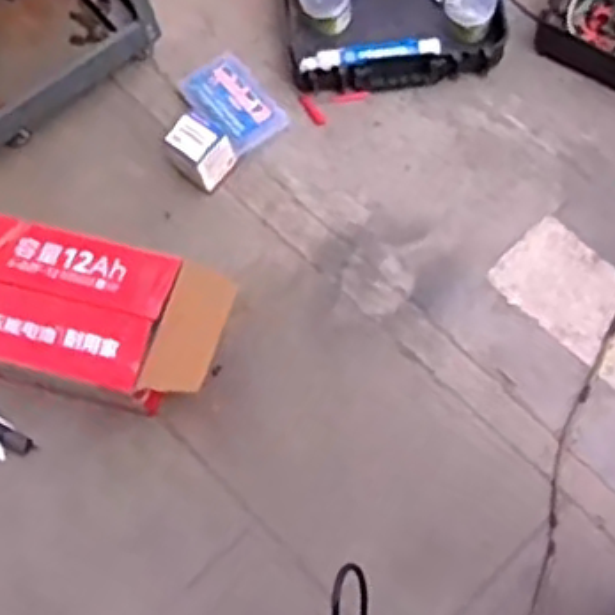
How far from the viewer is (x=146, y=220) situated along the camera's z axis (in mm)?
1518

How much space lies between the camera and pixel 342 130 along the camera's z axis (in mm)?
1576

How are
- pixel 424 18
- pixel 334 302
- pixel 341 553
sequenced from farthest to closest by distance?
pixel 424 18 > pixel 334 302 > pixel 341 553

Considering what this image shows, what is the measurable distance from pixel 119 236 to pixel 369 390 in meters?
0.44

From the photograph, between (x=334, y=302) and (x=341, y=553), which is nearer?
(x=341, y=553)

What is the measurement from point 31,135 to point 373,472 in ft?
2.50

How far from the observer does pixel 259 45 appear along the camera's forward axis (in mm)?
1624

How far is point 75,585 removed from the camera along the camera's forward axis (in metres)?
1.34

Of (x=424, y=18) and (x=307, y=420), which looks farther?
(x=424, y=18)

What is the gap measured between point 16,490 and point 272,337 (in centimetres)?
41.6

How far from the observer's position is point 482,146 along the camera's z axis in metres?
1.55

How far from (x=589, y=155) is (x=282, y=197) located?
0.48m

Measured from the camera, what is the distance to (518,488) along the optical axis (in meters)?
1.34

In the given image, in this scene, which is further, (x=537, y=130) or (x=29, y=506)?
(x=537, y=130)

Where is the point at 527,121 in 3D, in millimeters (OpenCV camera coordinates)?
(346, -292, 1552)

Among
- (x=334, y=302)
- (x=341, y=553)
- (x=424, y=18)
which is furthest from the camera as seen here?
(x=424, y=18)

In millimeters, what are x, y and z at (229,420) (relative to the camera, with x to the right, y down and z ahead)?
(-111, 163, 1416)

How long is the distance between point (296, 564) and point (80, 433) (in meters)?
0.36

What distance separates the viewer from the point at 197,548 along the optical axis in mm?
1355

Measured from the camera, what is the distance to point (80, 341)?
4.414ft

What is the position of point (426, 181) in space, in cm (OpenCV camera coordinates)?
(18.5, -19.5, 153.5)

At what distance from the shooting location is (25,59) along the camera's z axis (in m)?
1.60

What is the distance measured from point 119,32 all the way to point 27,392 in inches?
22.32
